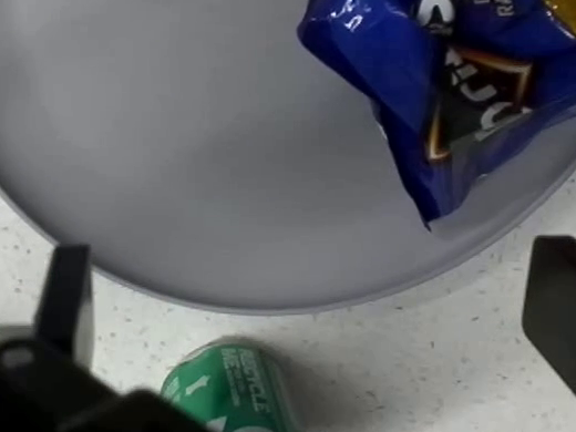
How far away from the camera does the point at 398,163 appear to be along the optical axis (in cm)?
30.3

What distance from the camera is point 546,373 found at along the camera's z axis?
1.294ft

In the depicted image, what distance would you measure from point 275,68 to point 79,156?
0.082 metres

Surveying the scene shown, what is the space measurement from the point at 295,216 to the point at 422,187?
0.178 feet

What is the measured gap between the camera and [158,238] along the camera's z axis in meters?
0.322

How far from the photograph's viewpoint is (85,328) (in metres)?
0.133

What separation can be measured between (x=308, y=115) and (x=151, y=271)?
0.288 ft

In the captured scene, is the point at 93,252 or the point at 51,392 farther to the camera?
the point at 93,252

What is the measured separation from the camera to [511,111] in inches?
10.45

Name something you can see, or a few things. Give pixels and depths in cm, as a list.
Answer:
- green Sprite can (224,394): 31.9 cm
- grey plate (127,68): 29.5 cm

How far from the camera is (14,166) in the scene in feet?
0.967

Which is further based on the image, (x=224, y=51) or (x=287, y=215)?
(x=287, y=215)

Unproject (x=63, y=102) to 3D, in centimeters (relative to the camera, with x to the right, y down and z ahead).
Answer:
(-8.4, -4.3, 29.5)

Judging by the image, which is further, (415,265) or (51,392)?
(415,265)

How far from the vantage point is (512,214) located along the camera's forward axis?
13.39 inches

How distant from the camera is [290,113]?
0.315 metres

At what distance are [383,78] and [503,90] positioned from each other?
0.038 metres

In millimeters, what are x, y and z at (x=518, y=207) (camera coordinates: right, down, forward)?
(90, -4, 339)
